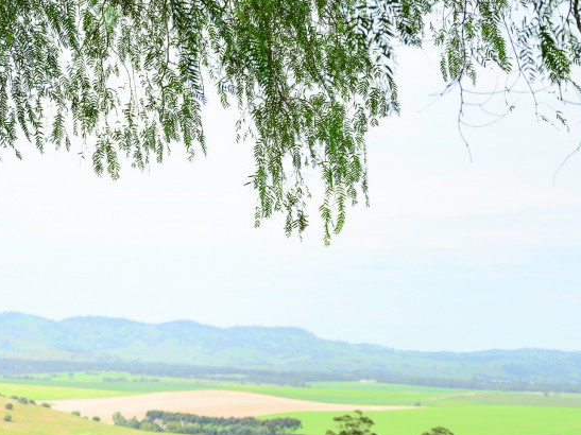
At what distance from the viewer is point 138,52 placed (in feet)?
21.0

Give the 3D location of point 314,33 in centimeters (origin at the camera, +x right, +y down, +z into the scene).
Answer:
(13, -103, 598)

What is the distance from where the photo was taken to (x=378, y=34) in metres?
5.86

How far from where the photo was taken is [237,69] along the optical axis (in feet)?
19.9

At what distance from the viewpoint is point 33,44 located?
21.5 feet

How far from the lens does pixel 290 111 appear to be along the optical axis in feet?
19.6

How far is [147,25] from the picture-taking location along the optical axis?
6.36 meters

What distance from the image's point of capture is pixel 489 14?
5.57 metres

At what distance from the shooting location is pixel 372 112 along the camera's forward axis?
621 cm

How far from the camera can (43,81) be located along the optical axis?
260 inches

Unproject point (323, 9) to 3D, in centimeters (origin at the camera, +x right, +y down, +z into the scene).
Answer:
(18, -117, 598)

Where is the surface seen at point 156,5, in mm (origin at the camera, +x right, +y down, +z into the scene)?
(-782, -1240, 6107)
